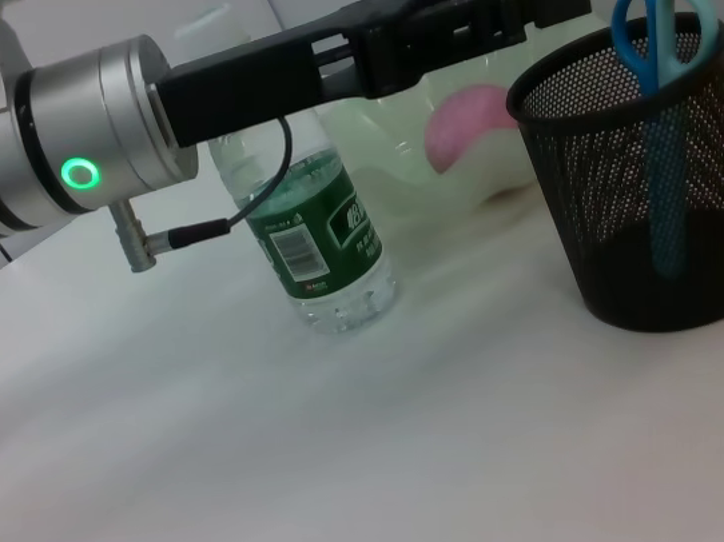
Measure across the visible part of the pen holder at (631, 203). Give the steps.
Physical size ≈ 11.7 cm
Edges: (615, 52), (615, 325)
Size in the image = 325 − 52 = 273 px
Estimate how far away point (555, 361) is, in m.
0.35
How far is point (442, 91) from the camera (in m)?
0.61
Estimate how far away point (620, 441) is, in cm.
29.6
